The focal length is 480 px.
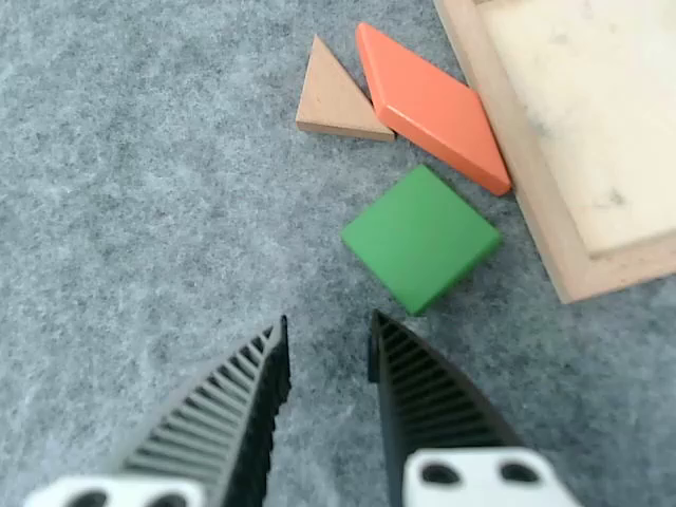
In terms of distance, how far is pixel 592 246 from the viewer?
0.451 feet

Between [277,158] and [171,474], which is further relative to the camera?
[277,158]

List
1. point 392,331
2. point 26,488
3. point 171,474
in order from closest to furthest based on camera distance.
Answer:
point 171,474
point 392,331
point 26,488

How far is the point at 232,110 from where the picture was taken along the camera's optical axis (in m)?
0.169

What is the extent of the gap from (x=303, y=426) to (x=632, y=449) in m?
0.091

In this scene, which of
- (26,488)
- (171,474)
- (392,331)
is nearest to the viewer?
(171,474)

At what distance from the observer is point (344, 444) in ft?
0.465

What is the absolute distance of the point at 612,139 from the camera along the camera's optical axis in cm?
14.3

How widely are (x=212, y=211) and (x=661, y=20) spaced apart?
158mm

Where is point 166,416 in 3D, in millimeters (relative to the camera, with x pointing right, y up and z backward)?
(-30, -31, -90)

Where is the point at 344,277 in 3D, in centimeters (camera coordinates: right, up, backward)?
(0.6, -0.9, -15.2)

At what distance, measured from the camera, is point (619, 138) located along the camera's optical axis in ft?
0.470

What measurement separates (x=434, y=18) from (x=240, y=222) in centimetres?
9.6

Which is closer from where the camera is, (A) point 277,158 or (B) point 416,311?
(B) point 416,311

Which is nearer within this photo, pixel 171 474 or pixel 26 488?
pixel 171 474

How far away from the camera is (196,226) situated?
0.161m

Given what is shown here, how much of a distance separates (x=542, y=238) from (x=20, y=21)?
0.213 metres

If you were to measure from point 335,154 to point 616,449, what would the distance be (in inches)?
4.67

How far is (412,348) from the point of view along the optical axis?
0.114m

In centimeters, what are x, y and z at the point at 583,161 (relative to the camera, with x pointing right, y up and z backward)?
(7.6, 2.6, -14.3)

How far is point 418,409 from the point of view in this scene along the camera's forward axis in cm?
9.3

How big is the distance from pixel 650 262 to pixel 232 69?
0.481 feet

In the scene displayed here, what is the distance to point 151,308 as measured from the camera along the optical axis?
0.513 ft
